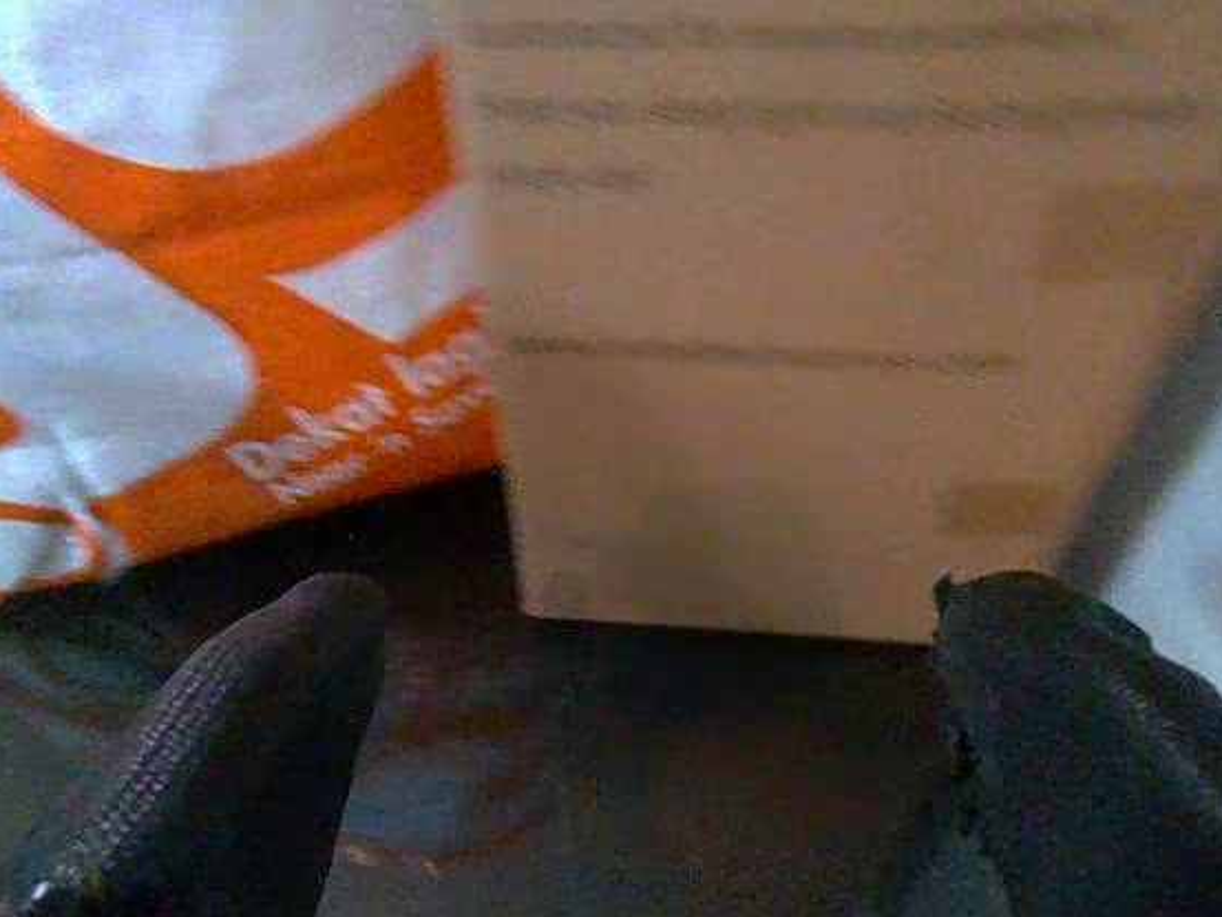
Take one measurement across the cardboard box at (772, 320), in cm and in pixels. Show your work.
Physical size ≈ 16.2 cm
Edges: (493, 320), (1187, 320)
Size in the image = 1187 - 493 = 694 px
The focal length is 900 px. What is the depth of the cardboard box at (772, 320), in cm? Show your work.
Distance from the camera = focal length · physical size / size in the image = 900 · 16.2 / 694 = 21.0 cm
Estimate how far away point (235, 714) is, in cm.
6.8
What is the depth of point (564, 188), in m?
0.195
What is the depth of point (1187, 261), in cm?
19.2
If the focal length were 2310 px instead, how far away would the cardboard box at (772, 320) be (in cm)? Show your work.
Distance from the camera = focal length · physical size / size in the image = 2310 · 16.2 / 694 = 53.9 cm
